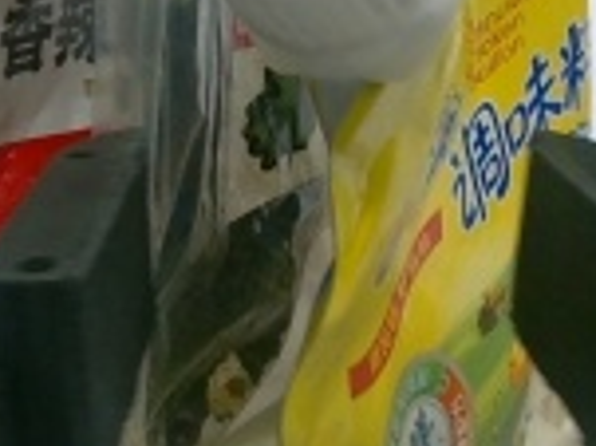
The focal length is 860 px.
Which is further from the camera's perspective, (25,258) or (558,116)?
(558,116)

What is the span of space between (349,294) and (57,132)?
176mm

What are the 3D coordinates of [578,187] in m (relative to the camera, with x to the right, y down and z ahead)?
(0.031, -0.004, 0.097)

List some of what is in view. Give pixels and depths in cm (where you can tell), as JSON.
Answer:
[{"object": "clear bag", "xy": [211, 238]}, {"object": "pouch", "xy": [455, 254], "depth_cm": 15.1}]

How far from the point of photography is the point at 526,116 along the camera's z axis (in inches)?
6.49

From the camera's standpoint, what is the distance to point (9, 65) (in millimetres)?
246

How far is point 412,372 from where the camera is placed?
144 mm

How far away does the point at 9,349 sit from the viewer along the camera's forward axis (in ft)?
0.26

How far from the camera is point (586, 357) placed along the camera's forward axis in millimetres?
95

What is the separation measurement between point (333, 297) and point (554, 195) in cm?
3.5

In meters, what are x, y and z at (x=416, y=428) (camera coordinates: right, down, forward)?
(0.020, 0.035, 0.147)

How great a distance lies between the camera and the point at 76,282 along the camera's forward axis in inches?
3.10

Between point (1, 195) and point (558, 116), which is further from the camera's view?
point (1, 195)

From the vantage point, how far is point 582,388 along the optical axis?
0.312 feet

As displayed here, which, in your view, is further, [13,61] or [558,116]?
[13,61]

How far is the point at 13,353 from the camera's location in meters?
0.08
